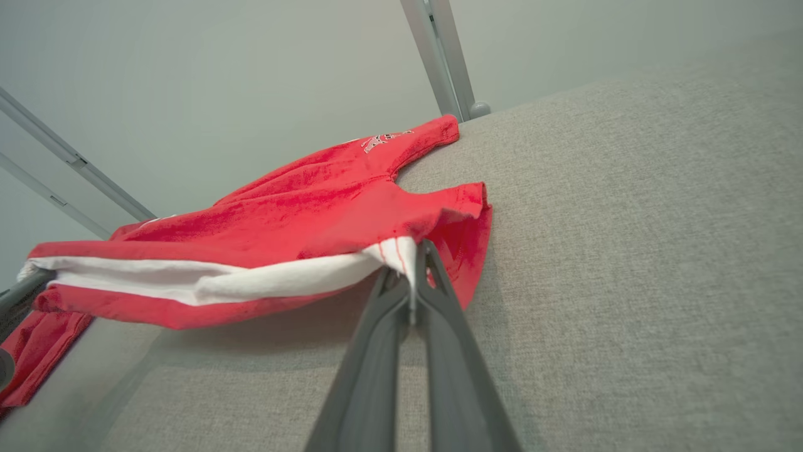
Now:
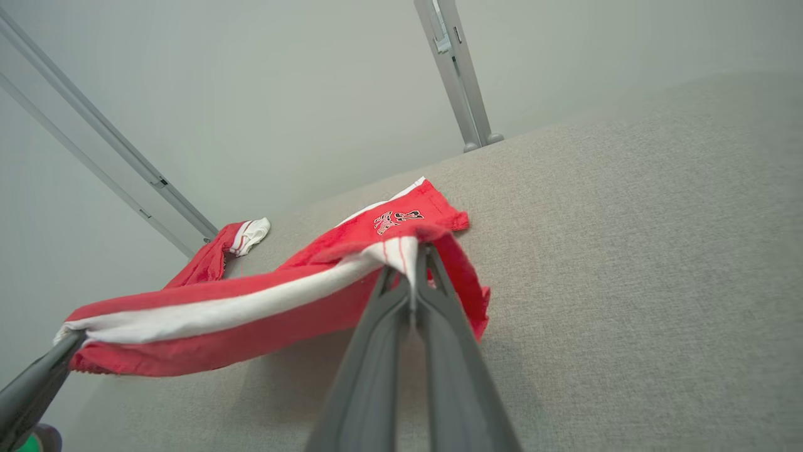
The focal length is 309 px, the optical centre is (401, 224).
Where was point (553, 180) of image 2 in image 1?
[565, 198]
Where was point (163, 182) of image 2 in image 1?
[82, 160]
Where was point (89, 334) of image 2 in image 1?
moved
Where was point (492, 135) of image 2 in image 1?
[475, 105]
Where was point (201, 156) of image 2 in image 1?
[119, 129]
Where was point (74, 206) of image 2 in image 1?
out of view
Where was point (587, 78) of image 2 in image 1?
[599, 36]
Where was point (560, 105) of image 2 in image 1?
[562, 71]
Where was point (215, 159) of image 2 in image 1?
[137, 132]
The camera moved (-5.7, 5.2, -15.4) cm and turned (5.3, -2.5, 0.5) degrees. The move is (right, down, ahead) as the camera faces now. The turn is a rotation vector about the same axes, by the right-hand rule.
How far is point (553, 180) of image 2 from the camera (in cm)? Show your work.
Match in image 1: (565, 198)
Lens distortion: small
Corrected for the turn = (565, 198) rotated by (-5.3, 2.5, -0.5) degrees = (582, 225)
Disparity in y = 225 - 180 = 45 px
Pixels from centre = 225 - 224 = 1 px
Depth = (focal length * move down - pixels from centre * move ahead) / disparity = (309 * 5.2 - 1 * (-15.4)) / 45 = (1606.8 - (-15.4)) / 45 = 1622.2 / 45 = 36.0 cm
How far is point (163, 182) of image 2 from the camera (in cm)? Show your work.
Match in image 1: (82, 160)
Lens distortion: too large to triangulate
Depth ~ 104.9 cm
